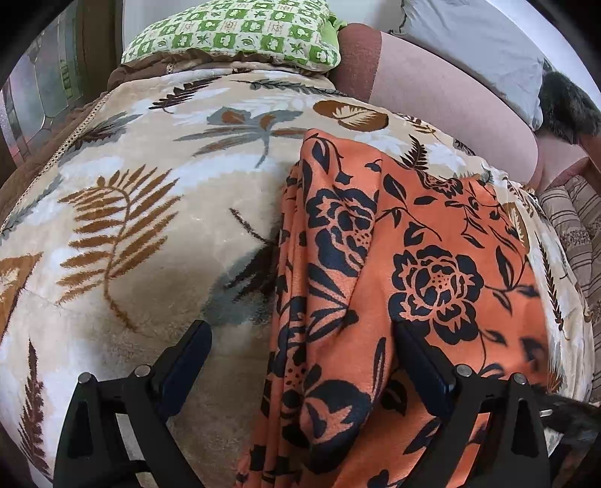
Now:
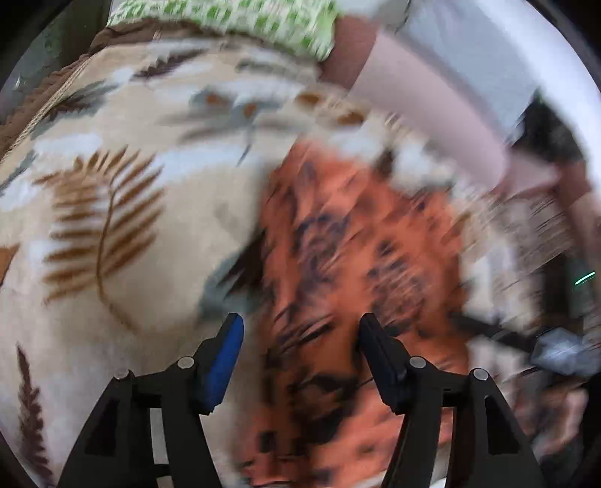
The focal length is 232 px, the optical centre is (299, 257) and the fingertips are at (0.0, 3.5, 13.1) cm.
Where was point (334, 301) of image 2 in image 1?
[353, 291]
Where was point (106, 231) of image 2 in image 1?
[120, 237]
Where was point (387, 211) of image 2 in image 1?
[418, 194]
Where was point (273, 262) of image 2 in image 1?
[283, 254]
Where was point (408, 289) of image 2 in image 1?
[449, 276]
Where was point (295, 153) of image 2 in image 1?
[306, 139]
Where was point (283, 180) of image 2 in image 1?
[298, 172]
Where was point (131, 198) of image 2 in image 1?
[147, 207]
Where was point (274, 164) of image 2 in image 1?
[292, 163]
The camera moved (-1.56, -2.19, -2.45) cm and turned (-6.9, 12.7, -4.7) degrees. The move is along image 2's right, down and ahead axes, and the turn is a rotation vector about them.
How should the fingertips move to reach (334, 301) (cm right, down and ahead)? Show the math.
Same point in image 1: (353, 291)
Lens distortion: small
Without the rotation = (353, 291) rotated by (6.9, -12.7, 4.7) degrees = (299, 264)
Shift in y = 264 - 301 = -37 px
Pixels from centre = 264 - 257 = 7 px
Depth = (focal length * move down - pixels from centre * move ahead) / shift = (232 * (-2.19) - 7 * (-2.45)) / (-37) = (-508.08 - (-17.15)) / (-37) = -490.93 / (-37) = 13.3 cm
Right of the camera = (x - centre x) * depth / focal length = (334 - 299) * 13.3 / 232 = 2.0 cm
Down from the camera = (y - centre y) * depth / focal length = (301 - 257) * 13.3 / 232 = 2.5 cm
From the fingertips = (right, down, depth) - fingertips = (2.0, 2.5, 13.3) - (0.0, 3.5, 13.1) = (2.0, -1.0, 0.2) cm
Would closing now pinch that exact spot? maybe
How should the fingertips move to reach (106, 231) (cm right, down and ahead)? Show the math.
Same point in image 1: (120, 237)
Lens distortion: large, but it mostly cancels out here
Without the rotation = (120, 237) rotated by (6.9, -12.7, 4.7) degrees = (17, 179)
Shift in x = 17 - 106 = -89 px
Pixels from centre = 17 - 299 = -282 px
Depth = (focal length * move right - pixels from centre * move ahead) / shift = (232 * (-1.56) - (-282) * (-2.45)) / (-89) = (-361.92 - 690.9) / (-89) = -1052.82 / (-89) = 11.8 cm
Right of the camera ~ -13.4 cm
Down from the camera ~ -1.9 cm
From the fingertips = (right, down, depth) - fingertips = (-13.4, -1.9, 11.8) - (0.0, 3.5, 13.1) = (-13.4, -5.4, -1.3) cm
Would closing now pinch that exact spot? no
